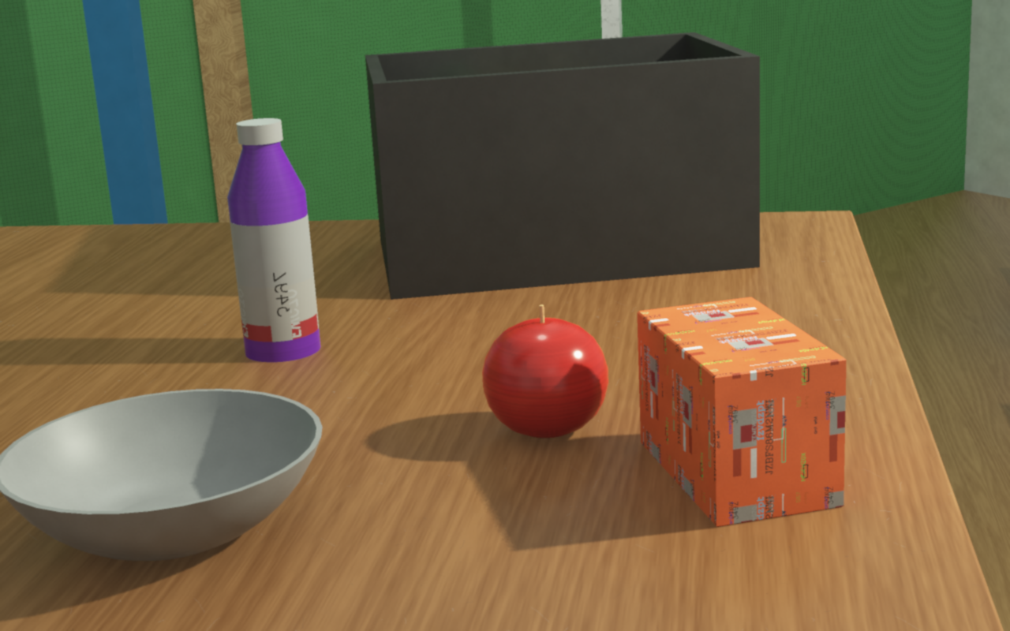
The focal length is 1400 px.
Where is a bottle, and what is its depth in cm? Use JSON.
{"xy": [271, 248], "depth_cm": 95.0}
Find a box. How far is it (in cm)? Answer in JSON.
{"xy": [742, 409], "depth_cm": 67.6}
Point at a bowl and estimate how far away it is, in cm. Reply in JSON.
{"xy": [161, 471], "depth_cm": 77.0}
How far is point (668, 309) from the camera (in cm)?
77.4
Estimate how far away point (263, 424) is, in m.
0.771
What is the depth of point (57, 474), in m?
0.739
